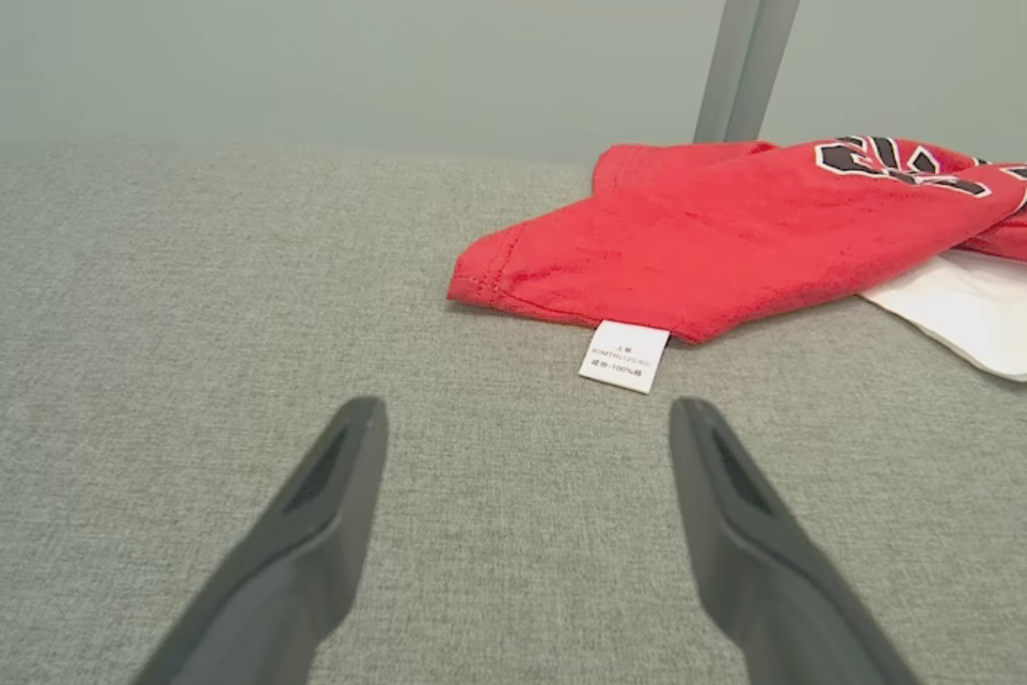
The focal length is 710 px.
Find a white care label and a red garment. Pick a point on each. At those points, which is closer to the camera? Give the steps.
White care label: pixel (625, 344), depth ≈ 26.2 cm
Red garment: pixel (729, 232), depth ≈ 31.7 cm
Compare the depths: 26.2 < 31.7
Answer: white care label
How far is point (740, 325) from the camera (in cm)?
28.1
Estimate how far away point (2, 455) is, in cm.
21.1
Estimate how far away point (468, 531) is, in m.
0.20
